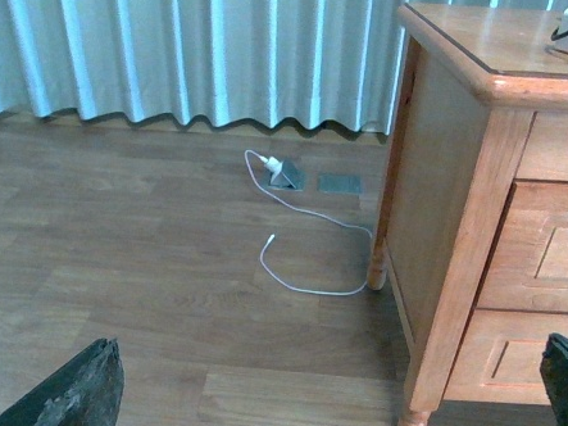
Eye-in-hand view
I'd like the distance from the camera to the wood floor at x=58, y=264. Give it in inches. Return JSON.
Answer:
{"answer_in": 40.5}
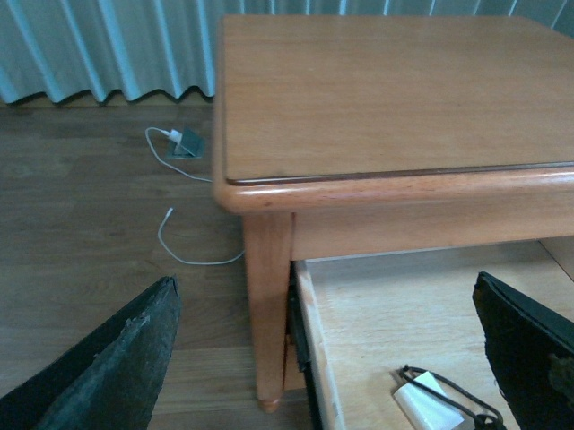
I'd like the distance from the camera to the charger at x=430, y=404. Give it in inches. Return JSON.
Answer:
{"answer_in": 12.2}
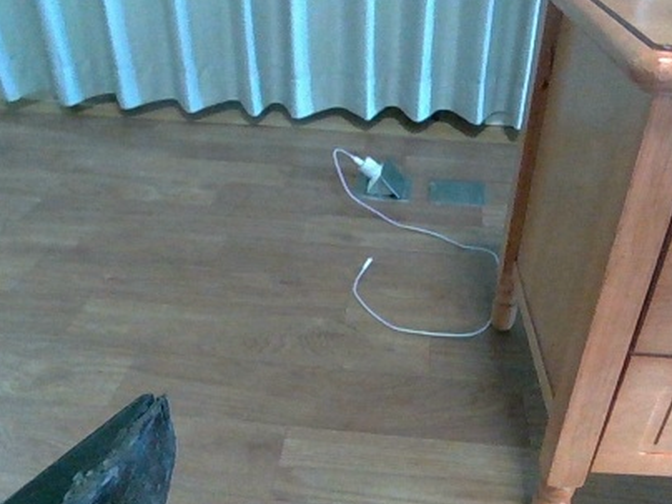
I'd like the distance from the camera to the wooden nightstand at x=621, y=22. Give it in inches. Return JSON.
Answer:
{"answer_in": 18.2}
